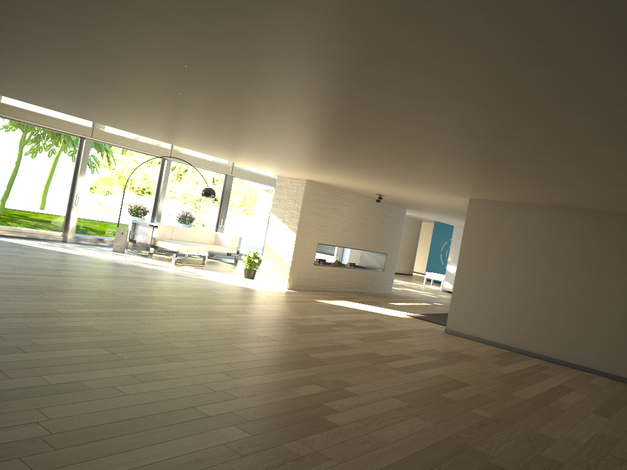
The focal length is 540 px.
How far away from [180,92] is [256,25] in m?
1.86

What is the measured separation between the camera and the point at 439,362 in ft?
18.3

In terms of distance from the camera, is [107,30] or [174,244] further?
[174,244]

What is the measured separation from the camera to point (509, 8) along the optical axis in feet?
5.93

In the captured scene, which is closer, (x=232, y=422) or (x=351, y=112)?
(x=232, y=422)

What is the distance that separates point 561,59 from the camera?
2154 millimetres

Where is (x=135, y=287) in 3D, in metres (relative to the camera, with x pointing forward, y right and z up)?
(6.78, -2.22, -0.75)

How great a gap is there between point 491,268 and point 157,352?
4969 mm

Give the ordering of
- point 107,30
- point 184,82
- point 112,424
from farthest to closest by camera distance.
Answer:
point 184,82
point 107,30
point 112,424

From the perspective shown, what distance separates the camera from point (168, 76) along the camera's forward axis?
3.64 metres

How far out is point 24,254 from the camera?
7901 mm

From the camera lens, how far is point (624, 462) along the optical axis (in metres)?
3.48

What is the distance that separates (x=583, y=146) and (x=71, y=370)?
3.52m

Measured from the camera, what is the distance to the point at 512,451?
10.9 feet

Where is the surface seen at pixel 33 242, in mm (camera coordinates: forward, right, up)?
(9711, -5010, -251)

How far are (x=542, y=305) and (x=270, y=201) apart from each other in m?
9.00

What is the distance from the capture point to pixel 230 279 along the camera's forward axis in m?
9.47

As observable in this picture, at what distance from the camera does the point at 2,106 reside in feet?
30.2

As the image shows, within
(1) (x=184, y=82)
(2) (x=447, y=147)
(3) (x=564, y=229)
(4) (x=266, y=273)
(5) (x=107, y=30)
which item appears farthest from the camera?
(4) (x=266, y=273)

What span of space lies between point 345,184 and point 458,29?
23.2 feet

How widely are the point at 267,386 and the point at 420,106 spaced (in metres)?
2.10

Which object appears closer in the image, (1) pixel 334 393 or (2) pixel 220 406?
(2) pixel 220 406

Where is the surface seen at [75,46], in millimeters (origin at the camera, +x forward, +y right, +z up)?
(3318, -1457, 1108)
